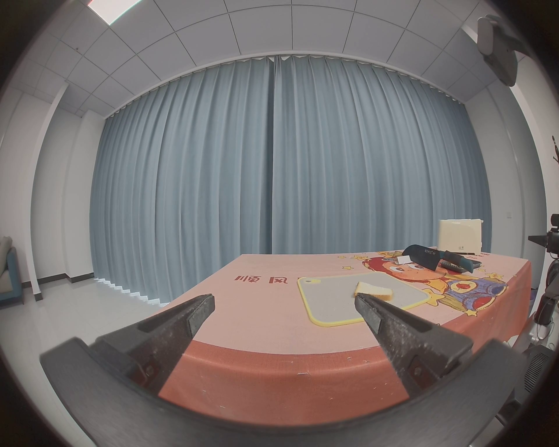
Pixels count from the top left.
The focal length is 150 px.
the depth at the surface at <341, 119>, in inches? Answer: 45.7 in
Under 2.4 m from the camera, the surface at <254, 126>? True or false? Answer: true
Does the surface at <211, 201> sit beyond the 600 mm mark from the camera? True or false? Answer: true
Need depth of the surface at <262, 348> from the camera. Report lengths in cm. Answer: 15.3 cm
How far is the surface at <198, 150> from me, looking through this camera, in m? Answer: 1.259 m
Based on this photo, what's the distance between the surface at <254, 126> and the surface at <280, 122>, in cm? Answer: 24.0 cm
